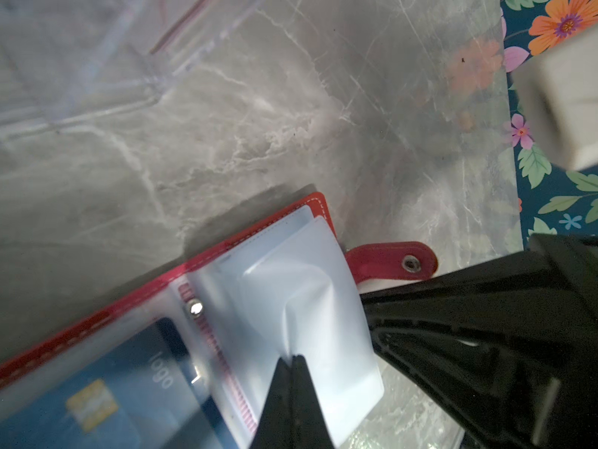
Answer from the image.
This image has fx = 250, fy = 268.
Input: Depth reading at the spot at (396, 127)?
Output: The camera is 201 millimeters from the spot at (396, 127).
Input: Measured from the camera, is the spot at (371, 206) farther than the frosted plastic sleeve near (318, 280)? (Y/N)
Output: Y
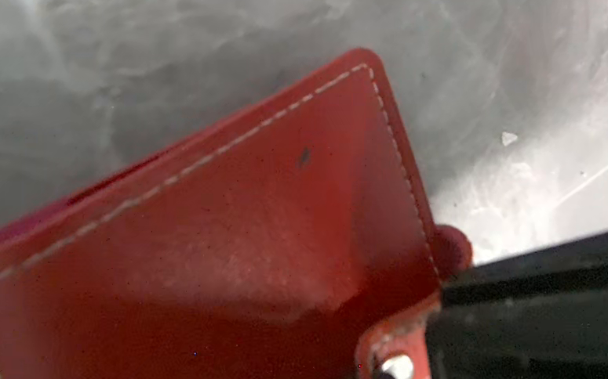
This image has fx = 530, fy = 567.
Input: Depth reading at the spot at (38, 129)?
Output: The camera is 93 millimeters from the spot at (38, 129).
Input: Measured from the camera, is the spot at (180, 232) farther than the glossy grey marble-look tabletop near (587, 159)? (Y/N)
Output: N
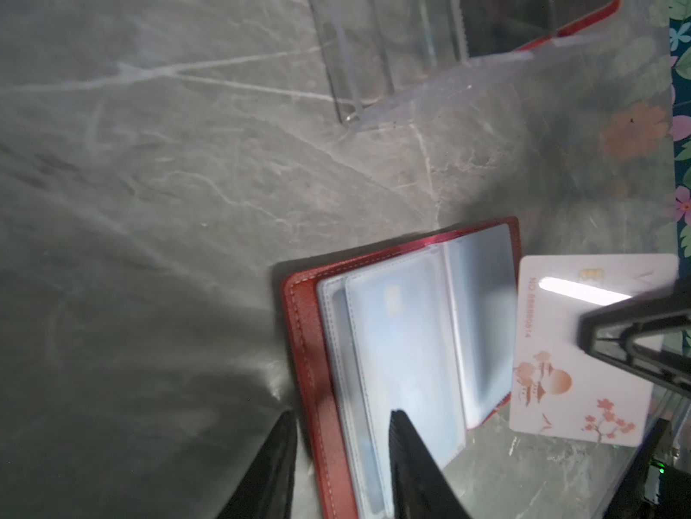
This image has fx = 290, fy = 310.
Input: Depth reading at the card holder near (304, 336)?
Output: The camera is 109 millimeters from the card holder near (304, 336).
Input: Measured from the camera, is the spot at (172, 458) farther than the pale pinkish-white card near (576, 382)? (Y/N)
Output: N
